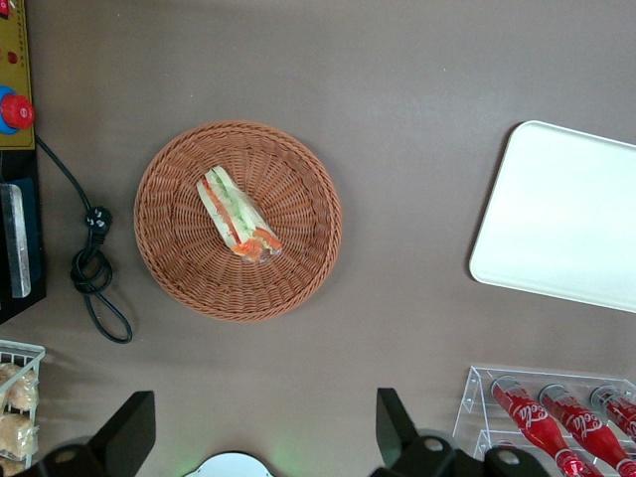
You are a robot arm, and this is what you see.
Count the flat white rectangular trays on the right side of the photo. There is one flat white rectangular tray.
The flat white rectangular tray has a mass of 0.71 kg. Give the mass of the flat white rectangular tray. The flat white rectangular tray has a mass of 0.71 kg.
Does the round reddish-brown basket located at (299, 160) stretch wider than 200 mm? Yes
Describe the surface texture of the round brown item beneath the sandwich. Woven wicker
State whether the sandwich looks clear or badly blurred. The sandwich looks clear.
